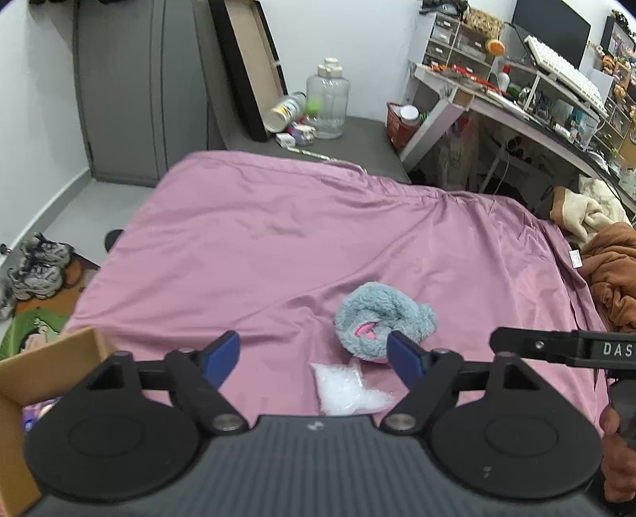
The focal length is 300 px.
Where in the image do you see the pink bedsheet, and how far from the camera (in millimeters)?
(278,239), 402 millimeters

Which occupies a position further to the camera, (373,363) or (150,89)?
(150,89)

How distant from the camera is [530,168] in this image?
777 mm

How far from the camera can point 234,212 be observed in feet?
1.372

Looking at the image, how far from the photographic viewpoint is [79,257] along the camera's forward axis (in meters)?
0.858

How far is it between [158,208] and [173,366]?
40.0 cm

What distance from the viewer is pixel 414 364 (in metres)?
0.107

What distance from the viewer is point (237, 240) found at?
0.389 m

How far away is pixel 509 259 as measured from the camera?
18.40 inches

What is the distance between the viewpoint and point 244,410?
25.3cm

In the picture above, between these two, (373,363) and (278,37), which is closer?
(373,363)

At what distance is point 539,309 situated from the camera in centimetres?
40.3

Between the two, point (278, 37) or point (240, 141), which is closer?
point (240, 141)

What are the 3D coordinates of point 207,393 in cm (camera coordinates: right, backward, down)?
(-2.9, -7.1, 3.4)

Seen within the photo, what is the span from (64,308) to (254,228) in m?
0.819

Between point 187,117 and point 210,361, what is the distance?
117.3cm

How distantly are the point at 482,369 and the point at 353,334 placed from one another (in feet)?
0.628

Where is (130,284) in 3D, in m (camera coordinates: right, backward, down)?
(-0.227, -0.314, 0.024)
